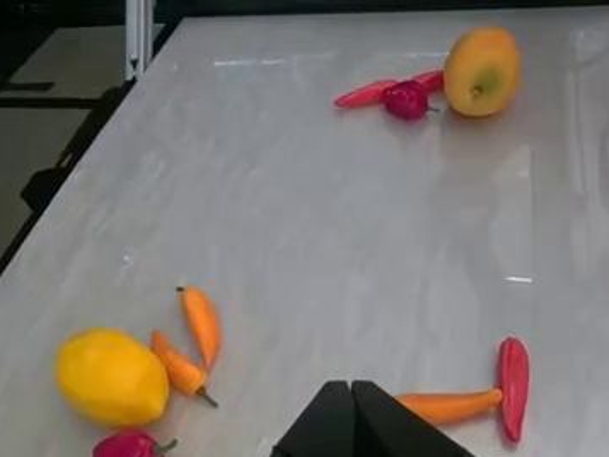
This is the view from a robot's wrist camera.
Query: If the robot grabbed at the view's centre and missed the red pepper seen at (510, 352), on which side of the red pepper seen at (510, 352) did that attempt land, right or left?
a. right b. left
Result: b.
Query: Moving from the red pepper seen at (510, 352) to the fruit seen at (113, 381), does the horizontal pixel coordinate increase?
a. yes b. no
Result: b.
